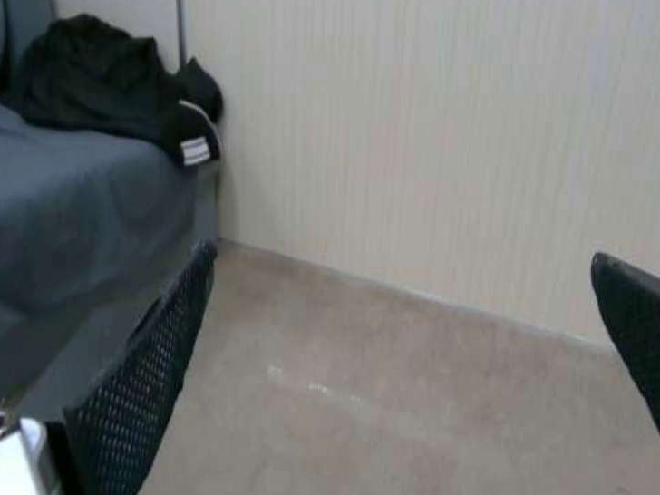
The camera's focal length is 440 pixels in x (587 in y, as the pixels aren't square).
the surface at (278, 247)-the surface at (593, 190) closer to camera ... the surface at (593, 190)
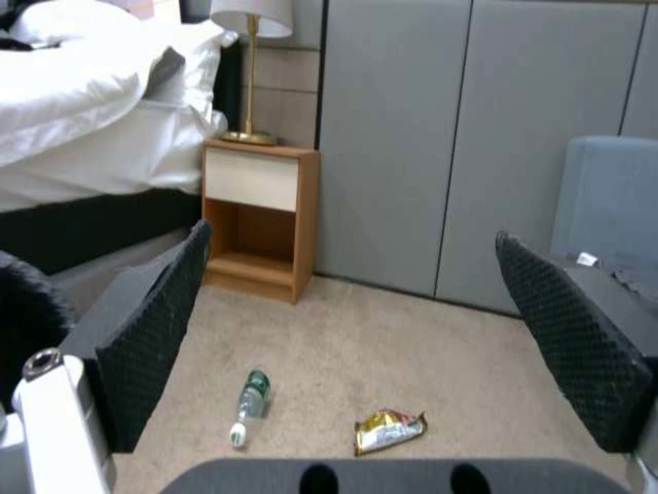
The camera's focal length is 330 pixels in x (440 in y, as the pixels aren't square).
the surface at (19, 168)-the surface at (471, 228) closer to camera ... the surface at (19, 168)
